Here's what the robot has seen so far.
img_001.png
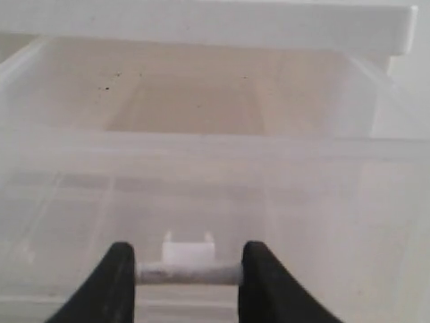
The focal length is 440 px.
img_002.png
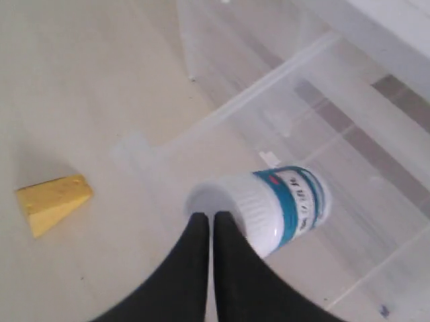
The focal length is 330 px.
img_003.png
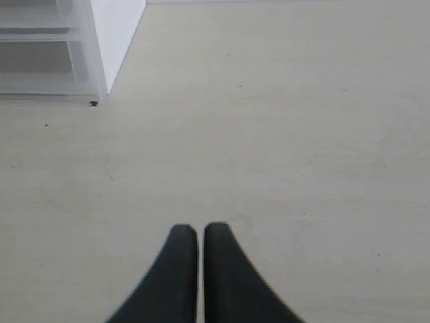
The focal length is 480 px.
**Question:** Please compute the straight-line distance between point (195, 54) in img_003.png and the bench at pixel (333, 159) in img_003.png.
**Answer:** 22.7 centimeters

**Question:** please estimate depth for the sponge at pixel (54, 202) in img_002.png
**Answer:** 33.7 centimeters

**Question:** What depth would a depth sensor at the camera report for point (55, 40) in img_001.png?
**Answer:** 18.3 centimeters

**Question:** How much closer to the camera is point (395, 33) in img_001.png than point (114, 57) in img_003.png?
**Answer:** 33.5 centimeters

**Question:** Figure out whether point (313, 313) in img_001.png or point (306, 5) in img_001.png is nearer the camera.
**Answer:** Point (313, 313) in img_001.png

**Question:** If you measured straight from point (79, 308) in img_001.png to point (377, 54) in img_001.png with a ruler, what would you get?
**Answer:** 14.8 centimeters

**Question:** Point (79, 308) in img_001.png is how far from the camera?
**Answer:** 7.9 centimeters

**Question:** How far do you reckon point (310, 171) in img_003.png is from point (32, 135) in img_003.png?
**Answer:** 25.2 centimeters

